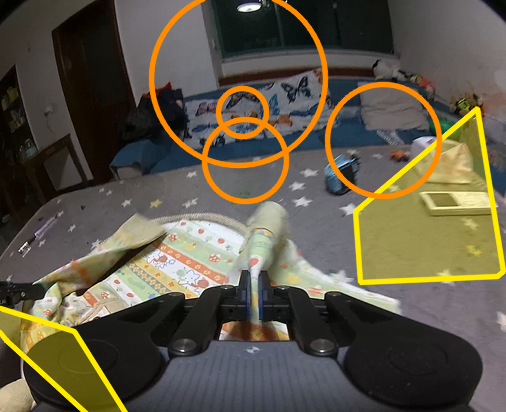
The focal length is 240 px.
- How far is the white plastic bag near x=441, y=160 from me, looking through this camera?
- Around 1.0 ft.
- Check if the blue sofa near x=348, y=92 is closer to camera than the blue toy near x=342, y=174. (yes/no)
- No.
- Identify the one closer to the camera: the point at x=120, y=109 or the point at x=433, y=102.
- The point at x=433, y=102.
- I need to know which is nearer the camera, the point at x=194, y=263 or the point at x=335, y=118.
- The point at x=194, y=263.
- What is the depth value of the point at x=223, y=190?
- Around 1.3 ft.
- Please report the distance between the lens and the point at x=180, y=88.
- Around 5.5 ft.
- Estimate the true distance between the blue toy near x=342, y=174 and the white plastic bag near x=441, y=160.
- Around 0.6 ft.
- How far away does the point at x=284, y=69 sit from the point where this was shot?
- Around 6.2 ft.
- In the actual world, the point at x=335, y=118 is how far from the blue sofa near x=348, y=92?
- Around 0.9 ft.
